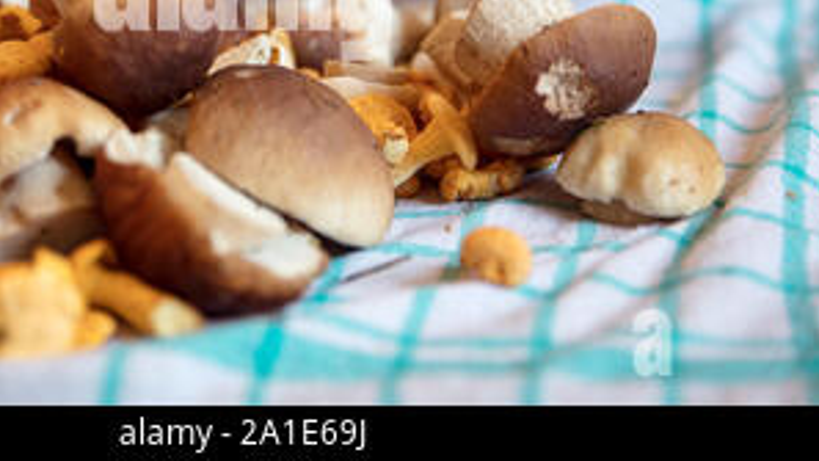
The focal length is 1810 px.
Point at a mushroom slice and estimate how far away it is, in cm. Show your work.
Location: (197, 230)
Opposite edges: (97, 164), (299, 293)
Apparent span = √((299 − 97)² + (293 − 164)²) = 240 px
Actual span ≈ 5.8 cm
Distance from the camera = focal length × actual span / apparent span = 1810 × 5.8 / 240 = 43.7 cm
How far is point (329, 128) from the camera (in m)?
0.451
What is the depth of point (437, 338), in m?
0.439
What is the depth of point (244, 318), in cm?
44.2
